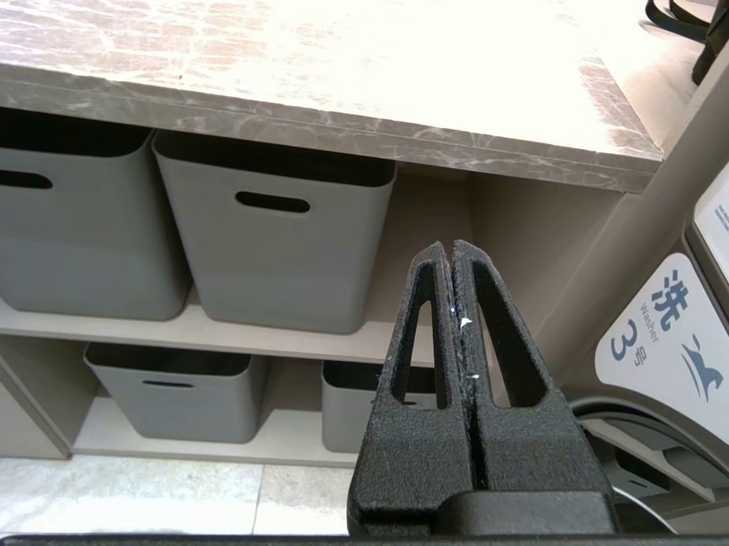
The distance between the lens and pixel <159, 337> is 724 mm.
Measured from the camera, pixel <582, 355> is 501 mm away.
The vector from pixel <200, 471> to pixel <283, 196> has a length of 747 mm.
